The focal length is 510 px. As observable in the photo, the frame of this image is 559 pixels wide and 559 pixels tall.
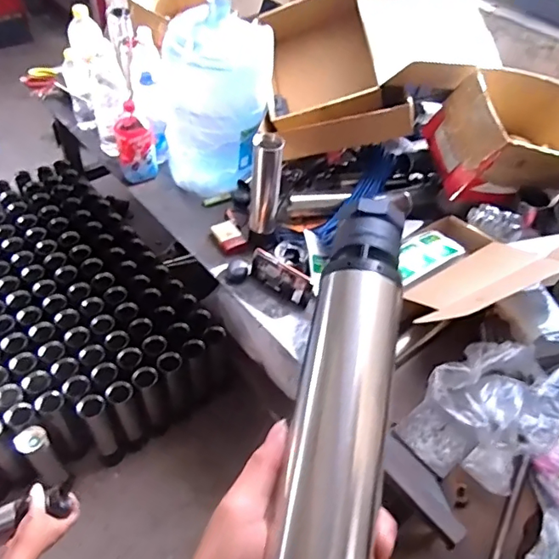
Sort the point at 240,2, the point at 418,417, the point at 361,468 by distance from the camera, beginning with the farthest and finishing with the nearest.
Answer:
the point at 240,2, the point at 418,417, the point at 361,468

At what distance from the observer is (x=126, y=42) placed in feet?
4.89

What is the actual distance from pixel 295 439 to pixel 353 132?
1144 mm

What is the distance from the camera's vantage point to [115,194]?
91.07 inches

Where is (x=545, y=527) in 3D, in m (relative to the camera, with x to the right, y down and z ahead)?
(0.384, 0.358, 0.735)

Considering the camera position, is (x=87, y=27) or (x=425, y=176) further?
(x=87, y=27)

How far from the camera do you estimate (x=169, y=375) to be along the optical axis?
1503 mm

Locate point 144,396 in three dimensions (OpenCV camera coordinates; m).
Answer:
(-0.383, 0.333, 1.452)

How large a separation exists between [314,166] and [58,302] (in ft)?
2.90

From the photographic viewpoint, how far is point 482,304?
2.898ft

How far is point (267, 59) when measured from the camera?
129.9 centimetres

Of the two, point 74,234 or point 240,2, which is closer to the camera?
point 74,234

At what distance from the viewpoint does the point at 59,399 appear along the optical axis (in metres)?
1.36

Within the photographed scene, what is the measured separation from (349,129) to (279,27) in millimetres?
397

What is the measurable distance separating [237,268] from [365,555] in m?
0.96

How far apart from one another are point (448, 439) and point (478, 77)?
82.4 cm

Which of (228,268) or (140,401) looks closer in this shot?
(228,268)

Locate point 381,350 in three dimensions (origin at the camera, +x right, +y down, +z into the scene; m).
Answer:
(0.070, 0.049, 0.354)

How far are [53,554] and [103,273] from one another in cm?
81.0

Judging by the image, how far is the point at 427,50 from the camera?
4.337 feet

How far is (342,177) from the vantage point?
1.47 meters

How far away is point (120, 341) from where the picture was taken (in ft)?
4.89

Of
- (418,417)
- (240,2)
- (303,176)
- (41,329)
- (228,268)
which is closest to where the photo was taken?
(418,417)
